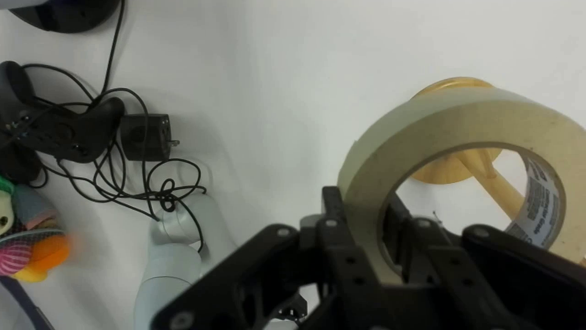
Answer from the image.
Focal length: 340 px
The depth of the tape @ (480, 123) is 0.126 meters.
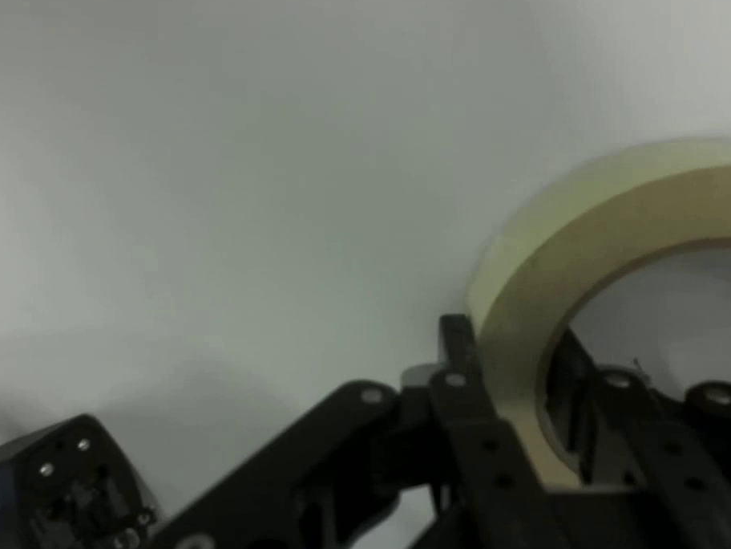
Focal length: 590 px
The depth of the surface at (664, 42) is 0.137 meters.
